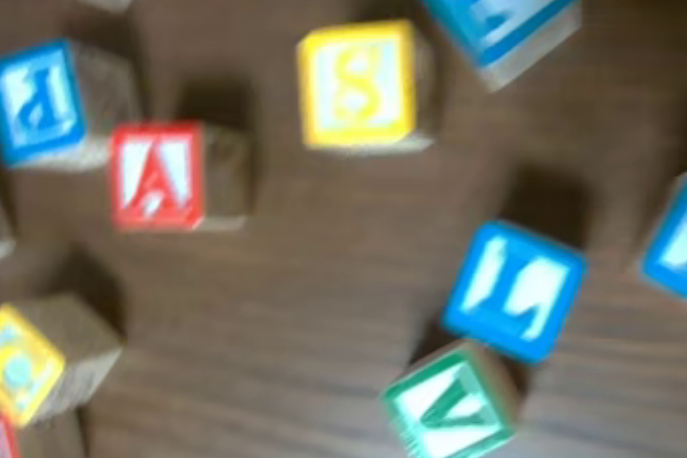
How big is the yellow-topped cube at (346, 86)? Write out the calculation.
Physical size ≈ 3.5 cm
Edges: (301, 88), (429, 85)
Size in the image = sqrt((429 - 301)^2 + (88 - 85)^2) = 128 px
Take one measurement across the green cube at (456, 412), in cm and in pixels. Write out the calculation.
Physical size ≈ 3.2 cm
Edges: (429, 358), (479, 457)
Size in the image = sqrt((479 - 429)^2 + (457 - 358)^2) = 111 px
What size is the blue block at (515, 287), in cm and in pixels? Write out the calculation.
Physical size ≈ 3.2 cm
Edges: (491, 345), (538, 235)
Size in the image = sqrt((538 - 491)^2 + (345 - 235)^2) = 120 px
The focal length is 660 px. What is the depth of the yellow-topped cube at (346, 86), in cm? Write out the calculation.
Distance from the camera = focal length * physical size / size in the image = 660 * 3.5 / 128 = 18.0 cm
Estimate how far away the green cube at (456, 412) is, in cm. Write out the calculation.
Distance from the camera = focal length * physical size / size in the image = 660 * 3.2 / 111 = 19.0 cm
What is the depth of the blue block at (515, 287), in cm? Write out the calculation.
Distance from the camera = focal length * physical size / size in the image = 660 * 3.2 / 120 = 17.6 cm
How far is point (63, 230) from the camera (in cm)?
23.6
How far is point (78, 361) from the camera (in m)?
0.215
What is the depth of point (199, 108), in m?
0.219
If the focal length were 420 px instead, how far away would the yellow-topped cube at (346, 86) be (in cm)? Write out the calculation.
Distance from the camera = focal length * physical size / size in the image = 420 * 3.5 / 128 = 11.5 cm
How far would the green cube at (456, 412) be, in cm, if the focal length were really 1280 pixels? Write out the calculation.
Distance from the camera = focal length * physical size / size in the image = 1280 * 3.2 / 111 = 36.9 cm
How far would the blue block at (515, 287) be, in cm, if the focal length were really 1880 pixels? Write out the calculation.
Distance from the camera = focal length * physical size / size in the image = 1880 * 3.2 / 120 = 50.1 cm
